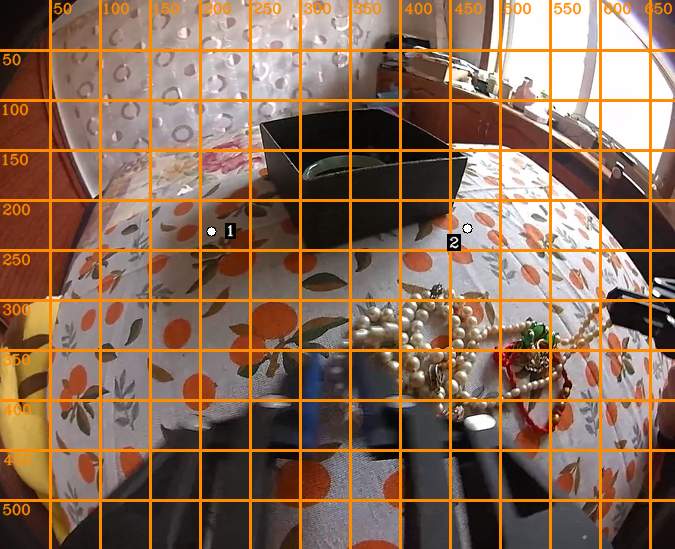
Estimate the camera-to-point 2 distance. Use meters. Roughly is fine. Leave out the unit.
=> 0.19
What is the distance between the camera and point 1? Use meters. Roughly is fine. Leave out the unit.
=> 0.19
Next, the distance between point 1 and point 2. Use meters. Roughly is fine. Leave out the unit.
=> 0.21
